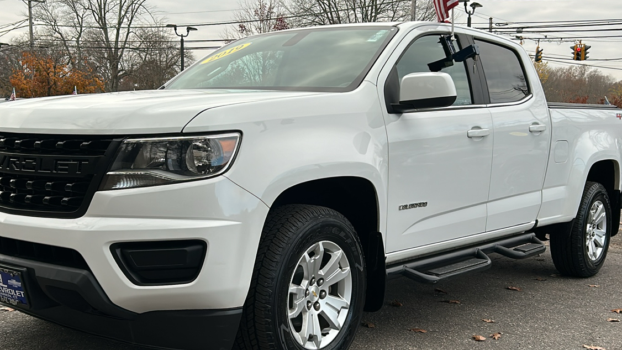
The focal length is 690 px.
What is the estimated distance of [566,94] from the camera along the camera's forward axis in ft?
154

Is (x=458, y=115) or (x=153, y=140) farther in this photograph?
(x=458, y=115)

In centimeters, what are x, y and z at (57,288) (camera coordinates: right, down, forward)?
(-110, 49, 293)

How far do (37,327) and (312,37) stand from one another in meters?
2.53

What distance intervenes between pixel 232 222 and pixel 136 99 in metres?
0.83

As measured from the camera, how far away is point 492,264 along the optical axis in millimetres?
6562

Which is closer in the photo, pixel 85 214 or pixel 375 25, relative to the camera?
pixel 85 214

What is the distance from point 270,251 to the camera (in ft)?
10.3

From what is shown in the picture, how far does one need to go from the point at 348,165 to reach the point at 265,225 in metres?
0.57

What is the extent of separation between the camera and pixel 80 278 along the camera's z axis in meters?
2.85

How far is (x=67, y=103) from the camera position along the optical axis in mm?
3225

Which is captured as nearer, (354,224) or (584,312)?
(354,224)

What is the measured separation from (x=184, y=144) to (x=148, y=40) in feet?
165

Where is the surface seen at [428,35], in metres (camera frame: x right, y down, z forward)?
(0.76, -0.90, 4.48)

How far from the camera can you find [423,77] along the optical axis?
12.3ft

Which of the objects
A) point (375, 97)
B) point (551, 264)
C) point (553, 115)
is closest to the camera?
point (375, 97)

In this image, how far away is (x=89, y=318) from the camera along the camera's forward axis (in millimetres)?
3047

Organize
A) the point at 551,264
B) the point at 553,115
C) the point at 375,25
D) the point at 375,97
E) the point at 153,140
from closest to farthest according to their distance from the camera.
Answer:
the point at 153,140, the point at 375,97, the point at 375,25, the point at 553,115, the point at 551,264

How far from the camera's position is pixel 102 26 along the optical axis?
5270 centimetres

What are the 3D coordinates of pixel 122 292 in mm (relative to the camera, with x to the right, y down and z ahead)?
(-797, 494, 2858)

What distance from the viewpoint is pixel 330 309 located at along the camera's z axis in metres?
3.52

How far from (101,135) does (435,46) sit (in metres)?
2.46

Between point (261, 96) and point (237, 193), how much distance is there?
0.65m
